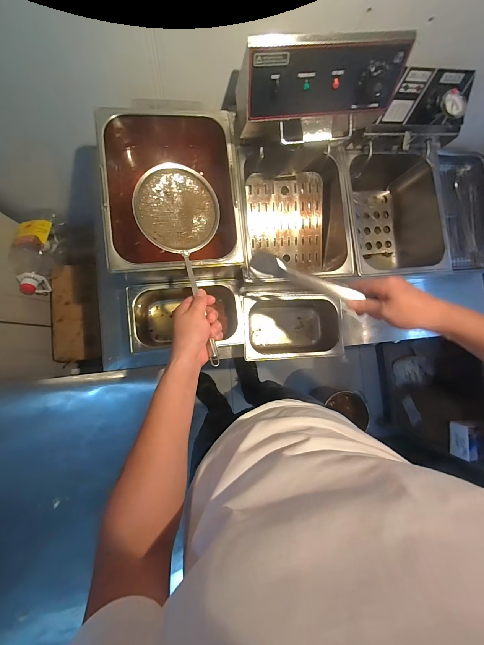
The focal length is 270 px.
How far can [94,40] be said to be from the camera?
36.66 inches

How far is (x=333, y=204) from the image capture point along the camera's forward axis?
0.721 m

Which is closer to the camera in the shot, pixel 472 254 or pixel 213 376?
pixel 472 254

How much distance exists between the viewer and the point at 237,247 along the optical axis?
0.549 metres

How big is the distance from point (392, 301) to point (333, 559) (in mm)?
339

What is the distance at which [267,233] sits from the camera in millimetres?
722

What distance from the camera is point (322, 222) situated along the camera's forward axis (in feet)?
2.415

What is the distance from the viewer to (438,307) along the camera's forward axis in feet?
1.267

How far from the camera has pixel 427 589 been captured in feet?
0.558

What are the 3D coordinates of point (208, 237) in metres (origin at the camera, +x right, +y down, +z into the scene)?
(-0.069, -0.175, 0.553)

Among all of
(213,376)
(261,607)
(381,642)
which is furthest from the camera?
(213,376)

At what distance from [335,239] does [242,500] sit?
666mm

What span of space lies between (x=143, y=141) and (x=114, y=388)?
1.939ft

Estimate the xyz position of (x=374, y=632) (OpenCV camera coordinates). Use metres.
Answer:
(0.078, 0.183, 0.159)

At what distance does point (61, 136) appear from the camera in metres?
0.970

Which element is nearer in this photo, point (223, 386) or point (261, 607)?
point (261, 607)

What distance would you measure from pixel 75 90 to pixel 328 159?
0.964 metres

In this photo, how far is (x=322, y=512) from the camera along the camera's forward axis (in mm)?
239

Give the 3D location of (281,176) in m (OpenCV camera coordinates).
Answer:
(0.101, -0.374, 0.691)

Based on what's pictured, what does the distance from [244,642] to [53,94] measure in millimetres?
1383

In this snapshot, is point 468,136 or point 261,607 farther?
point 468,136

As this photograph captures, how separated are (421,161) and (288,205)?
36.9cm

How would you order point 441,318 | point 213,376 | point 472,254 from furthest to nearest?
point 213,376 > point 472,254 > point 441,318
